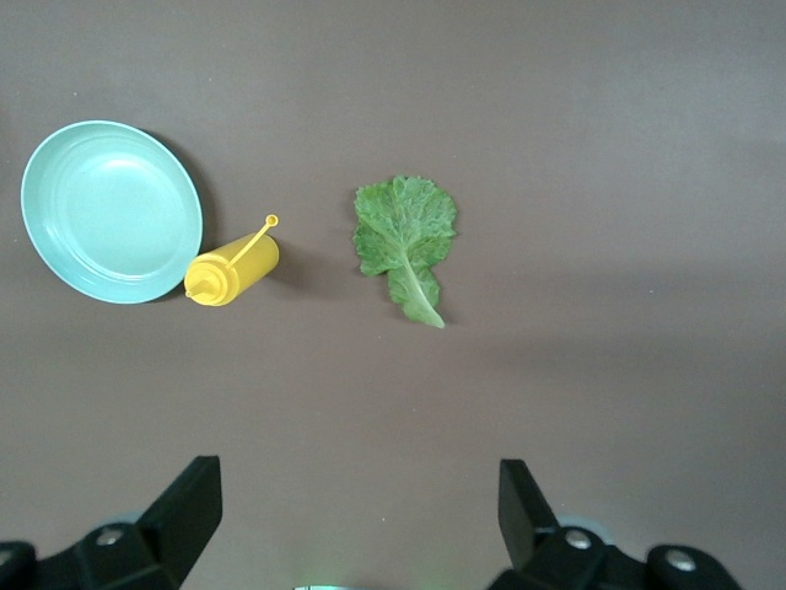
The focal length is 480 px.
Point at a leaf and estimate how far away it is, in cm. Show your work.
Location: (405, 232)
Opposite edges: (395, 302), (409, 177)
Apparent span = √((409 - 395)² + (302 - 177)²) = 126 px
True span ≈ 13.8 cm
Depth = focal length × true span / apparent span = 480 × 13.8 / 126 = 52.6 cm
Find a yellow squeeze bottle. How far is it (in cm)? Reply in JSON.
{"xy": [222, 273], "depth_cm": 40.0}
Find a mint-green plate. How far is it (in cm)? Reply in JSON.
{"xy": [111, 203], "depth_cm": 53.0}
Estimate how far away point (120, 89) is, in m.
0.503
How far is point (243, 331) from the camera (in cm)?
57.1
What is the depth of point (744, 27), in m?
0.472
